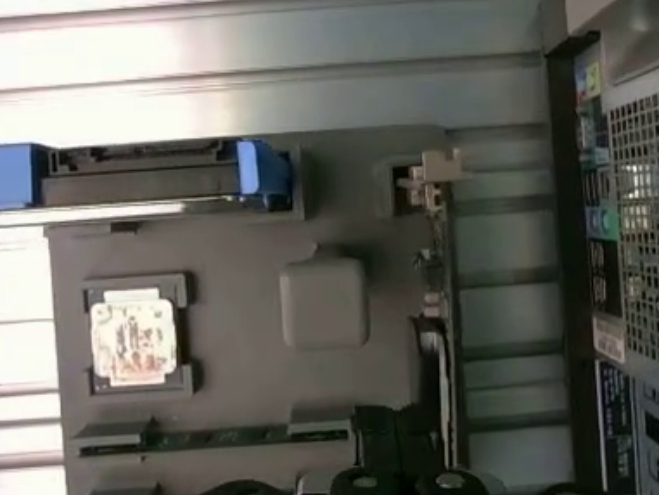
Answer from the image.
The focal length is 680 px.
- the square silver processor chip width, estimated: 1.7in.
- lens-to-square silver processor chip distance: 13.8in.
